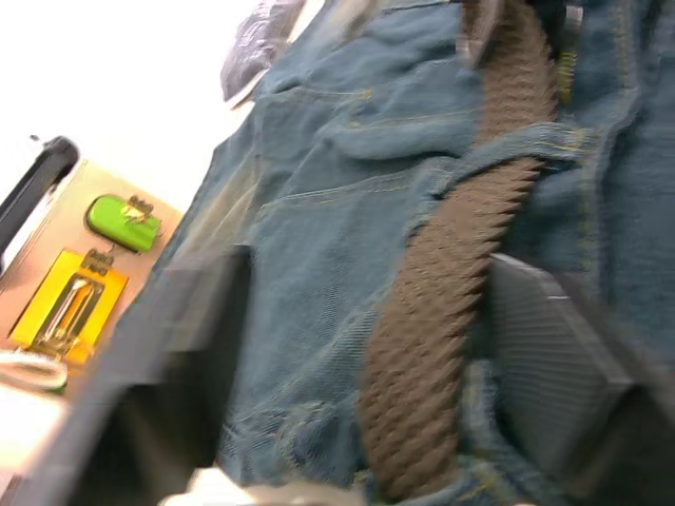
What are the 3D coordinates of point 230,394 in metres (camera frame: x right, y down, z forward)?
(-0.019, 0.026, 0.075)

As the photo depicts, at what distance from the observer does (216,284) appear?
0.071 meters

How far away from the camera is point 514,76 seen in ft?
0.460

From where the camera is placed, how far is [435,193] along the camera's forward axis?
0.374 feet

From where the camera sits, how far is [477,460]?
0.076 meters

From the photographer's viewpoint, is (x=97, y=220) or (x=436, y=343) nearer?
(x=436, y=343)

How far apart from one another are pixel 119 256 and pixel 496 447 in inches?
22.89

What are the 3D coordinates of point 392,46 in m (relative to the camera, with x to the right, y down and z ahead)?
(0.035, -0.127, 0.258)

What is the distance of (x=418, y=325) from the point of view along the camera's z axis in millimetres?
92

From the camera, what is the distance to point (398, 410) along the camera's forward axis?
0.290 ft

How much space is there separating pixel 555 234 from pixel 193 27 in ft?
2.605

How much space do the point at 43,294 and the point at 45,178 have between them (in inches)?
7.83

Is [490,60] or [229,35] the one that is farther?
[229,35]

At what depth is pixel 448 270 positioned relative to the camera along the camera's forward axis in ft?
0.314

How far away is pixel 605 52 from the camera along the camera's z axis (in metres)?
0.130

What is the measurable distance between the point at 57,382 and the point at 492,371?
0.548m

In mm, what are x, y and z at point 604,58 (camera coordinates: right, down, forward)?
(85, -61, 130)

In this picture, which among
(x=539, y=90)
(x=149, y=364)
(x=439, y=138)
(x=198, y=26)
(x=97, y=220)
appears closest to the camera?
(x=149, y=364)

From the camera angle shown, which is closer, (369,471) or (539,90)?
(369,471)

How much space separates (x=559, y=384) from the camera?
0.222 ft

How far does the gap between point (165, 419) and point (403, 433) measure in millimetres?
48

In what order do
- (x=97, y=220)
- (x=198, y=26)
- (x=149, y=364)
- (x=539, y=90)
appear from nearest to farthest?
(x=149, y=364), (x=539, y=90), (x=97, y=220), (x=198, y=26)

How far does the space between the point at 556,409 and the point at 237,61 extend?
2.617 ft
